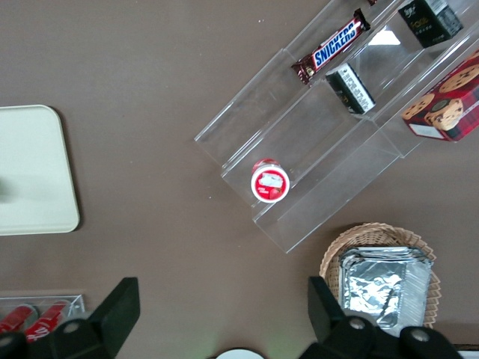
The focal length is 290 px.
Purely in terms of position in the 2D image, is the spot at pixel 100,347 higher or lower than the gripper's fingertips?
The spot at pixel 100,347 is lower in the 2D image.

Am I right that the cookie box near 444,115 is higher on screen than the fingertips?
Yes.

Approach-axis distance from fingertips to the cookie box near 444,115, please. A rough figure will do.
I'd say 19 centimeters.

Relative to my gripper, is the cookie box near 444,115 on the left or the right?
Pretty sure it's right.

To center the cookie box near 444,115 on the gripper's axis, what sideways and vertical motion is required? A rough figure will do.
Go 24 centimeters to the right and 10 centimeters up.

